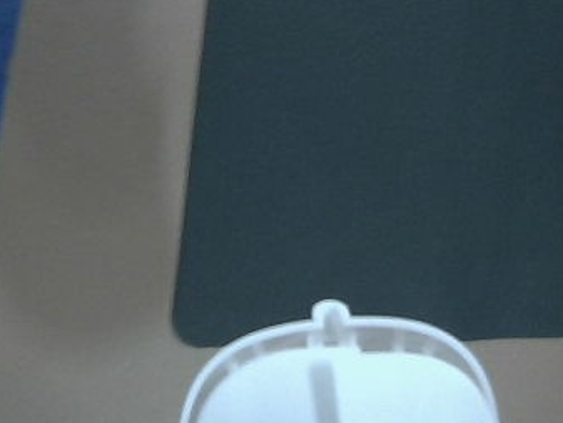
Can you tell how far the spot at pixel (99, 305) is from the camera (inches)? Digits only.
10.1

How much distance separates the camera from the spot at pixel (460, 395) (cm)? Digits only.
13.7

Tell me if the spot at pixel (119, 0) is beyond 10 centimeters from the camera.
Yes

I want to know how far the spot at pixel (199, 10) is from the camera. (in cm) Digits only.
24.6

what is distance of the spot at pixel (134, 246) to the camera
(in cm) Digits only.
25.6

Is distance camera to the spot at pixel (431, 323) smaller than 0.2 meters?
No

